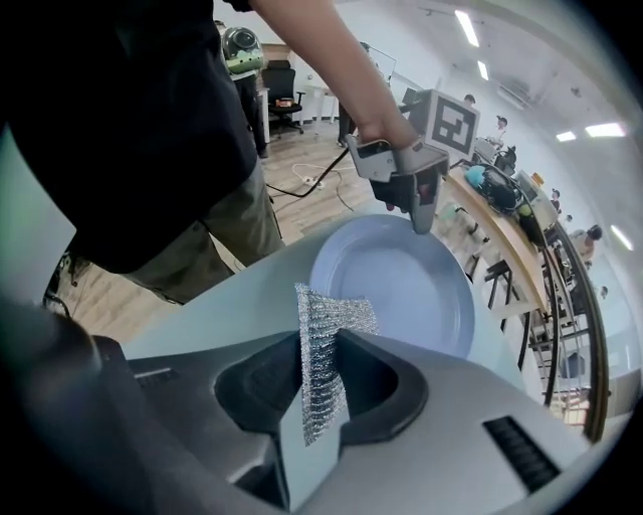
**Can you tell how far the surface at (262, 245) is from the camera, in cm? Digits only.**
40.6

**Can you tell how far the surface at (422, 297) is from the camera, in cm? Digits only.**
20.0

**Can you tell how far the surface at (300, 272) is from the camera, in cm? Digits only.**
19.2

**Can you tell how far the surface at (280, 203) is from the camera, in cm? Digits only.**
123.5

**Can you tell how far the surface at (382, 264) is from the camera, in cm? Digits only.**
21.4

**Can you tell how far the surface at (342, 229) is from the camera, in cm? Digits only.**
19.0

